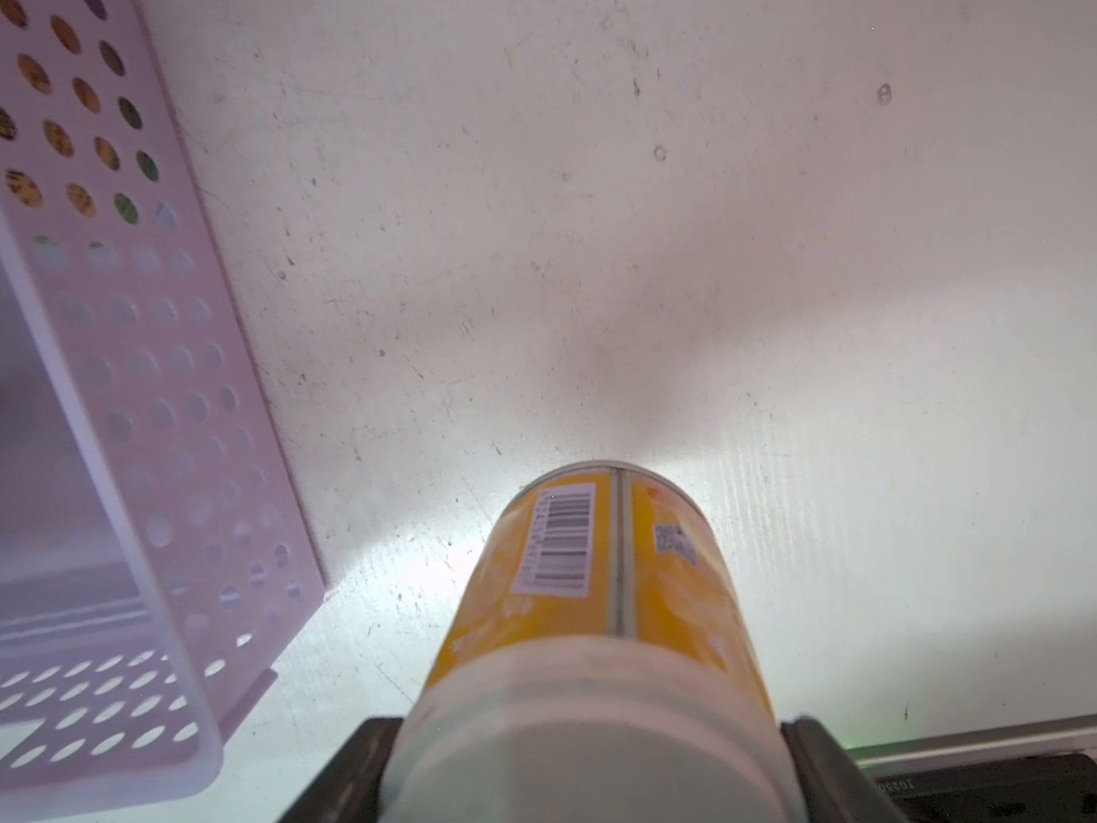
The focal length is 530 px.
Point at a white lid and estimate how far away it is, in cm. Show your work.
Position in the image: (592, 790)
Edges: (384, 780), (795, 780)
Size in pixels = 795 - 384 = 411 px
Physical size ≈ 5.5 cm
Depth = focal length × physical size / size in pixels = 530 × 5.5 / 411 = 7.1 cm
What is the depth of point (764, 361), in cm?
20.7
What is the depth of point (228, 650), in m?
0.175
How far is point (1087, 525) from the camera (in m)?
0.221
